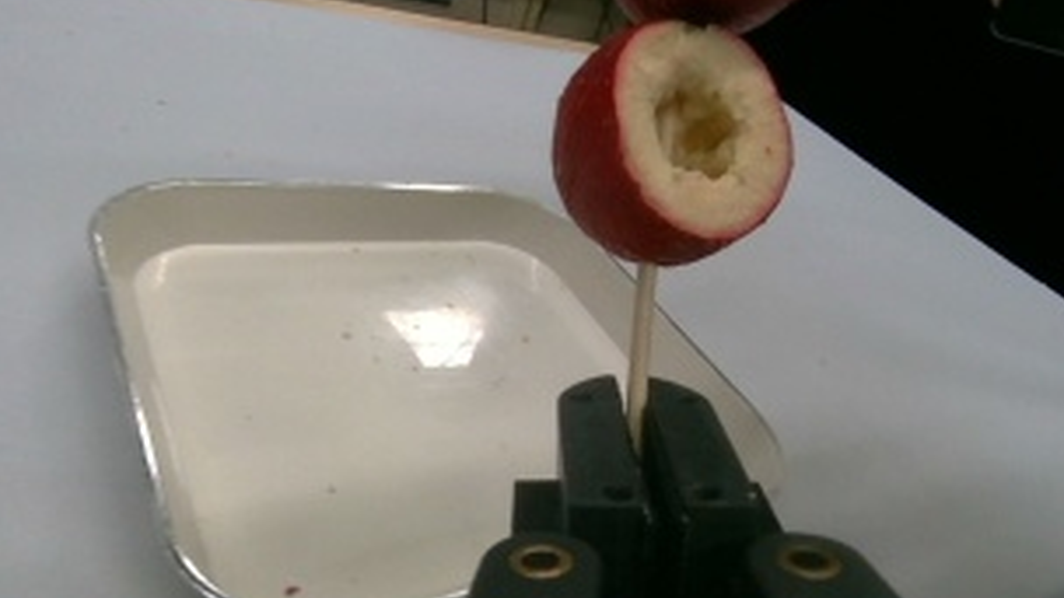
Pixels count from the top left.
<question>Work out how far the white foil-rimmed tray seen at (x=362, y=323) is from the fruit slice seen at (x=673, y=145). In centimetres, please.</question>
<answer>about 14.7 centimetres</answer>
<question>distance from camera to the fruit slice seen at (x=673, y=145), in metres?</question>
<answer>about 0.083 metres</answer>
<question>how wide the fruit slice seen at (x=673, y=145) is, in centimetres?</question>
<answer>about 2.6 centimetres</answer>
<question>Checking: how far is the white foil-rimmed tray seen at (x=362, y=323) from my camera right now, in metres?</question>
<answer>about 0.214 metres</answer>
